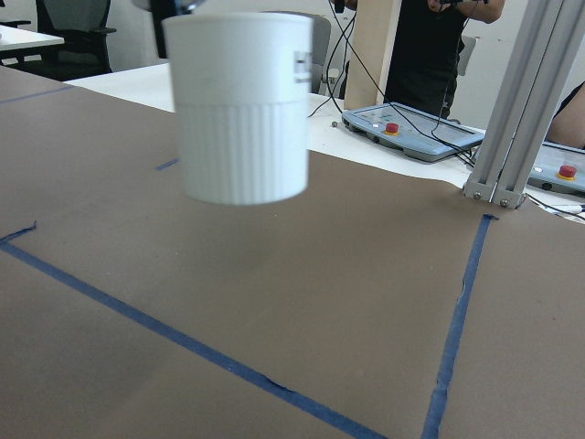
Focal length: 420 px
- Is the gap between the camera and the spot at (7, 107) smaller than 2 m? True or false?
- True
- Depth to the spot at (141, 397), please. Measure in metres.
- 0.270 m
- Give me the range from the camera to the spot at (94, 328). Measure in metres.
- 0.317 m
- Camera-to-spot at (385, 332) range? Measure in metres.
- 0.337 m
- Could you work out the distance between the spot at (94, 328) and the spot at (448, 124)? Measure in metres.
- 0.976 m
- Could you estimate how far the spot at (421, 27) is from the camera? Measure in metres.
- 1.380 m
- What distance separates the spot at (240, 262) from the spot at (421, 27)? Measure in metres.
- 1.271 m
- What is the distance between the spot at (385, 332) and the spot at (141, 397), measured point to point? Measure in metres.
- 0.185 m
